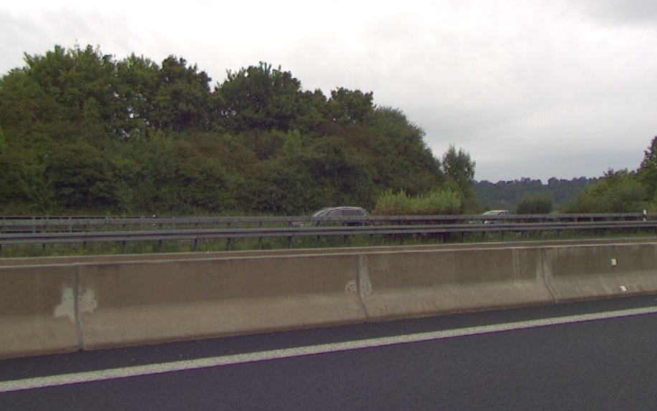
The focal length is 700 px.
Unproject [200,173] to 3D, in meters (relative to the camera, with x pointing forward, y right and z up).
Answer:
(47.59, -8.77, 2.08)

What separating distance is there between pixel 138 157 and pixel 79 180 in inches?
187

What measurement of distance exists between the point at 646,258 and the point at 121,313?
9.41 metres

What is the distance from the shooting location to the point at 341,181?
5509 centimetres

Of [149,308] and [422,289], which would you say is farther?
[422,289]

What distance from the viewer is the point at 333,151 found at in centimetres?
5315

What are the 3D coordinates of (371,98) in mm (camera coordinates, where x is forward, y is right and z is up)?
(69204, 4055, 9993)

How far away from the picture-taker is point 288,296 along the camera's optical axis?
8135mm

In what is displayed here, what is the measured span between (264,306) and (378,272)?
1.79 m

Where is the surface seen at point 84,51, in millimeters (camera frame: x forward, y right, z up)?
(51797, -18578, 11222)

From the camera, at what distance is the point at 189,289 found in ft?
24.4

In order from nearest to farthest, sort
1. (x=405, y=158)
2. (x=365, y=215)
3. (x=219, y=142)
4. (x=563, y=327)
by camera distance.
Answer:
(x=563, y=327)
(x=365, y=215)
(x=219, y=142)
(x=405, y=158)

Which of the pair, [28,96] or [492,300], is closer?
[492,300]

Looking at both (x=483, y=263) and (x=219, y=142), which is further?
(x=219, y=142)

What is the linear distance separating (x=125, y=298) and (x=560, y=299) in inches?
253

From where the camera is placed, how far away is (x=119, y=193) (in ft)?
145

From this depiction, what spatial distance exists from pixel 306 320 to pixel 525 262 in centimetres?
411

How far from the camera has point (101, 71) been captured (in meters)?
52.2

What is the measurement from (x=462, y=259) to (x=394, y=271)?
1235 millimetres

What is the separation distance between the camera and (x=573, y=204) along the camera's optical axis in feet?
128

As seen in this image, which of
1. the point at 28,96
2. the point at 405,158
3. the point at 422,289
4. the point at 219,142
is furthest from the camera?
the point at 405,158

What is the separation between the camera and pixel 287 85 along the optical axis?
59.9 metres

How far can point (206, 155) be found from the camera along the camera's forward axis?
4852 centimetres
